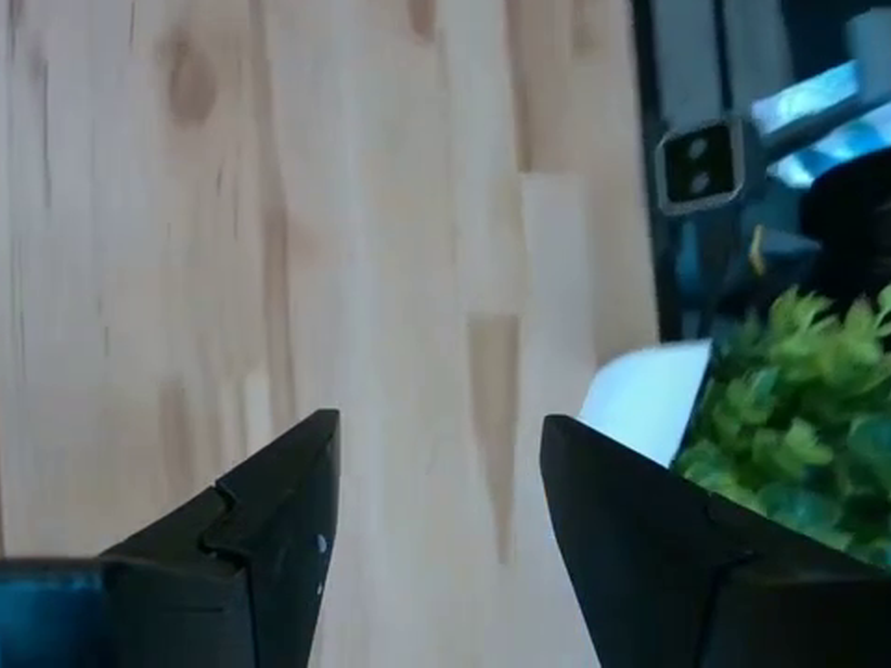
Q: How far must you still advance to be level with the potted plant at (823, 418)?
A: 8.7 centimeters
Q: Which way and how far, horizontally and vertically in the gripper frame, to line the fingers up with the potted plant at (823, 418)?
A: 13.5 centimeters to the right / 4.0 centimeters down
